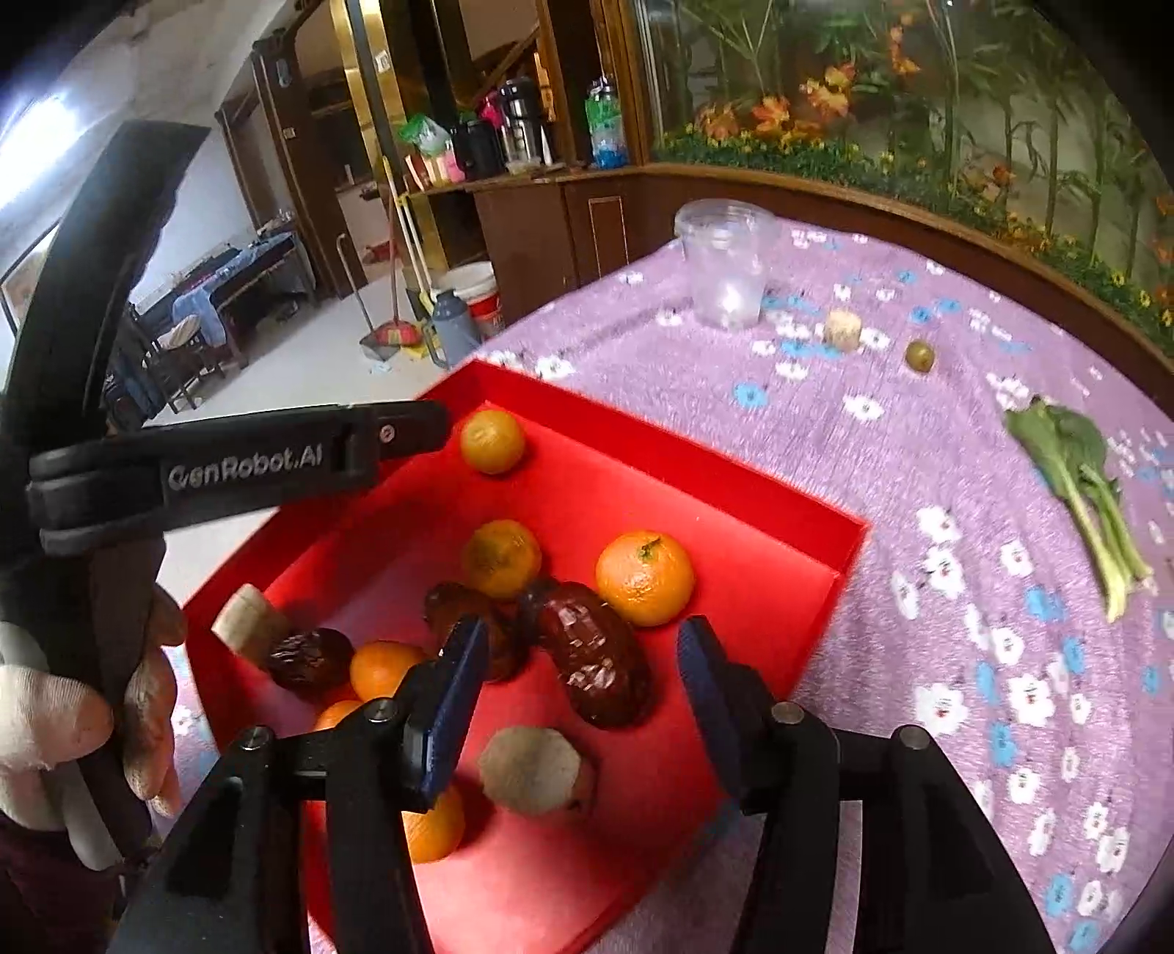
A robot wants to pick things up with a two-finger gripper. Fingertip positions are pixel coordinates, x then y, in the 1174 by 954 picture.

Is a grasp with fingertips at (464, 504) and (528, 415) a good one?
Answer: No

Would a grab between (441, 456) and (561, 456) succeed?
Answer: Yes

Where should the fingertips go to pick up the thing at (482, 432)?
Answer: [[450, 474], [547, 438]]

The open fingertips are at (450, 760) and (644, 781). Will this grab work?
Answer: Yes

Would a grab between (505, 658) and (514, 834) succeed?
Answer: No

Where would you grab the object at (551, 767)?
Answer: [[467, 757], [624, 798]]

